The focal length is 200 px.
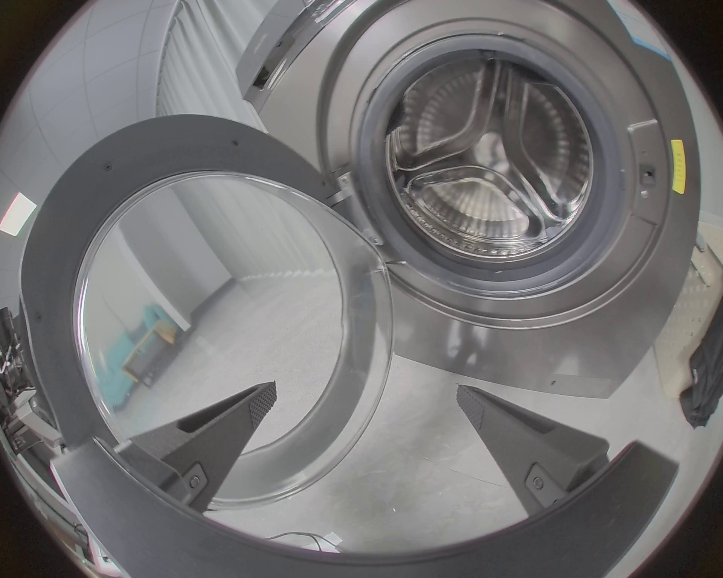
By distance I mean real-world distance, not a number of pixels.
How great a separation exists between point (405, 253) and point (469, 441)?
16.81 inches

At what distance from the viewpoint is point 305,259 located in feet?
4.965

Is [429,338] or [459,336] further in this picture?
[429,338]

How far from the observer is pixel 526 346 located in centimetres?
27.0

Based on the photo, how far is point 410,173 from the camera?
1.584 feet

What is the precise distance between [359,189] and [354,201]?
0.068 ft

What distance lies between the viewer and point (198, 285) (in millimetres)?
2726

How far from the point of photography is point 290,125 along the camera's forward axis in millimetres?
246

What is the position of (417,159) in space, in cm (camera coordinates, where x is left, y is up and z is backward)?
(-14.7, 34.2, -45.0)

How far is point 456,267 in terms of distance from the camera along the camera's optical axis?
0.977 feet

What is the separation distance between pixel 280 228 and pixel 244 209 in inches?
20.00

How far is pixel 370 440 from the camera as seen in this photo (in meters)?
0.429

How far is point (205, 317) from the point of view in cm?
237.7

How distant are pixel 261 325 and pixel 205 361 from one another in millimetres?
639

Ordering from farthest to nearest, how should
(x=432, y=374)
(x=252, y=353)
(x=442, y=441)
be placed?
(x=252, y=353)
(x=432, y=374)
(x=442, y=441)

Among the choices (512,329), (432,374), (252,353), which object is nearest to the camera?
(512,329)

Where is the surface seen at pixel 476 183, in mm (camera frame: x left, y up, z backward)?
(-278, 258, -402)

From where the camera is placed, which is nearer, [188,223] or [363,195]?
[363,195]

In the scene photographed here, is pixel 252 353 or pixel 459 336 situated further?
pixel 252 353

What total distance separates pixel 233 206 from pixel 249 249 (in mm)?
545

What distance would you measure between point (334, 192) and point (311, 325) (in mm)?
833

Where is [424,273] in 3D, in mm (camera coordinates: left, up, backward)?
(-100, 26, -305)

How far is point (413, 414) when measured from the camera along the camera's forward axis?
0.442 metres
